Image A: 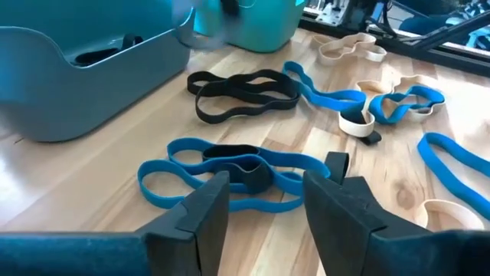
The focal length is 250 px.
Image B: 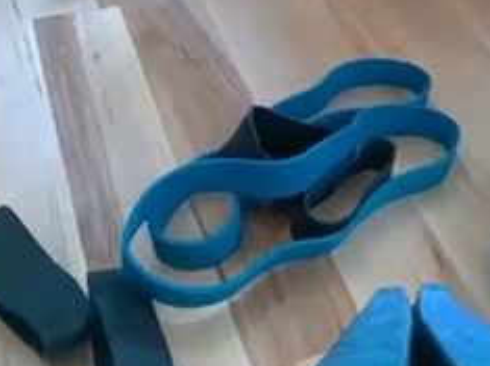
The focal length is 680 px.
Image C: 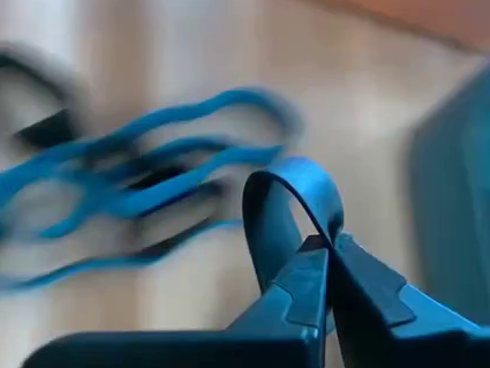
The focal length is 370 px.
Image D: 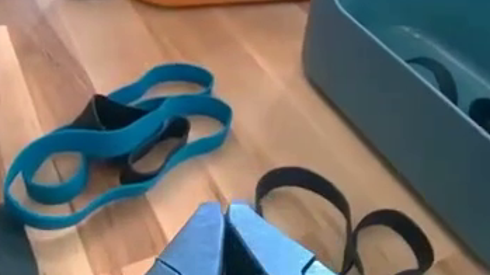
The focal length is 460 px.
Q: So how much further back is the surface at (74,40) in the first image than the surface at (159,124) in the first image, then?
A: It's 7.9 cm deeper.
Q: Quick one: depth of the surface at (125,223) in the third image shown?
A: Its depth is about 19.3 cm.
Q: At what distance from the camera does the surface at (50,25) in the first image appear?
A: The depth is 32.9 cm.
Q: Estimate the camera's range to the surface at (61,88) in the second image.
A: The camera is 33.0 cm from the surface at (61,88) in the second image.
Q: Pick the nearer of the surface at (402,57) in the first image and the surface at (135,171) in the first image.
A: Should be the surface at (135,171) in the first image.
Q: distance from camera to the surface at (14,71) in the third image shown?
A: Approximately 19.8 cm.
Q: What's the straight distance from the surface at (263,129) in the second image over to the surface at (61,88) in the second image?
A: Estimated: 11.5 cm.
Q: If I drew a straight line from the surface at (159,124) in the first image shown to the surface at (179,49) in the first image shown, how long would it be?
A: Close to 11.4 cm.
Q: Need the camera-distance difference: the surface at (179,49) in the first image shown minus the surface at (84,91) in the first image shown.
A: The surface at (179,49) in the first image shown is 10.4 cm farther back.
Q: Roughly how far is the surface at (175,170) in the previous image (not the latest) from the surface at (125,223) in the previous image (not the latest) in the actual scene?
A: The distance is about 3.8 cm.
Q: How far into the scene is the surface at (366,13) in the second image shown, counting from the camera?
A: Somewhere near 37.1 cm.
